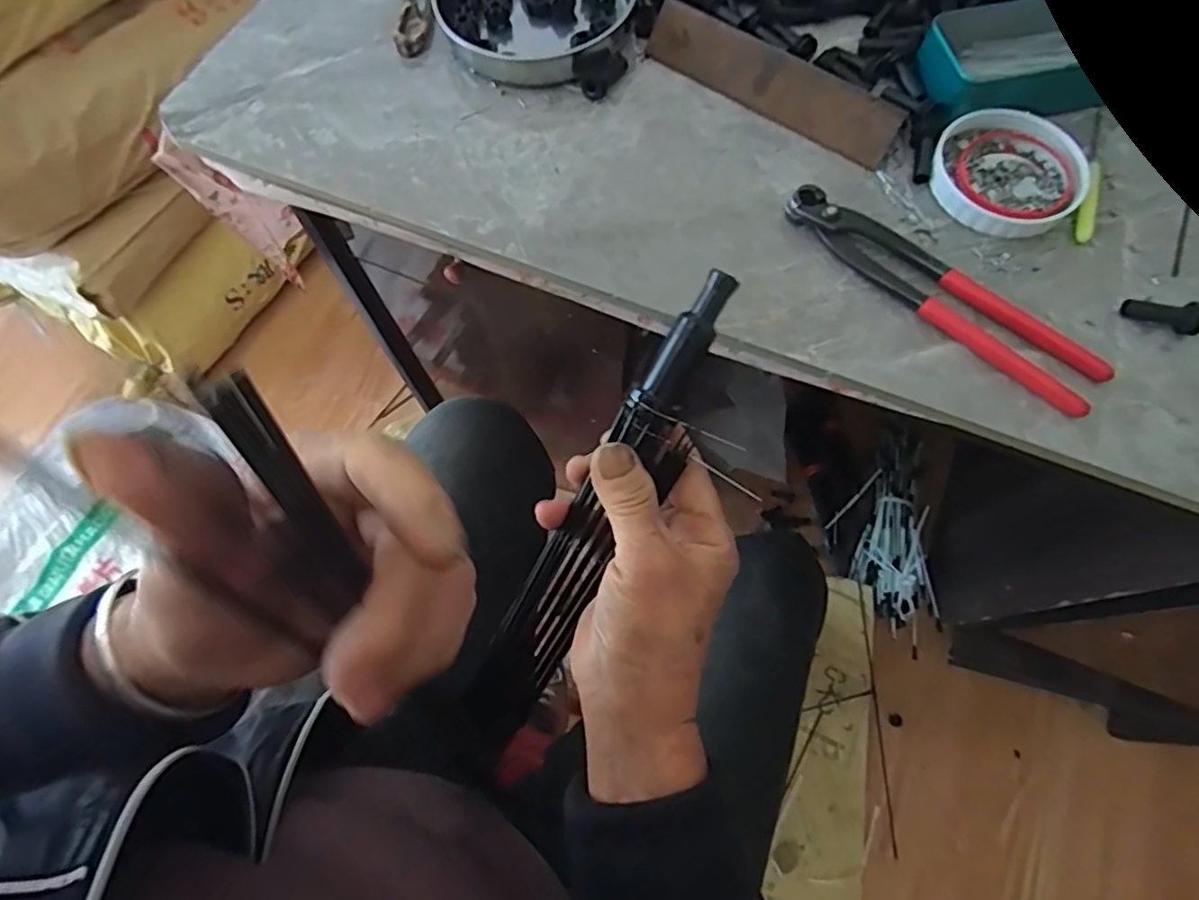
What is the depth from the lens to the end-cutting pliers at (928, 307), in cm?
36.5
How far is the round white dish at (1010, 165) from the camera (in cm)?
39.3
